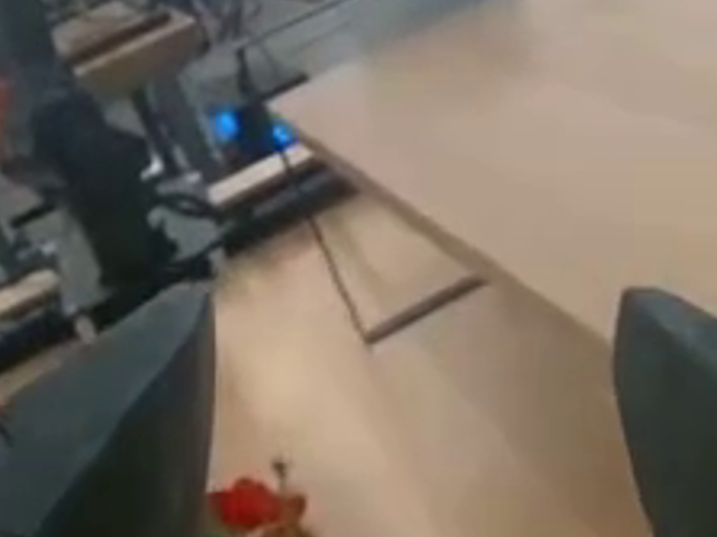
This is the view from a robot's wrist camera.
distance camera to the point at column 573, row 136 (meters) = 0.33
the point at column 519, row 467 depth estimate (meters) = 0.44
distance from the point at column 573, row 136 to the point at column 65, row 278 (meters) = 0.52
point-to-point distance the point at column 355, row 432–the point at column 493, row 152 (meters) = 0.20
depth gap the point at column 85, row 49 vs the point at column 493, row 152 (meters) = 1.55
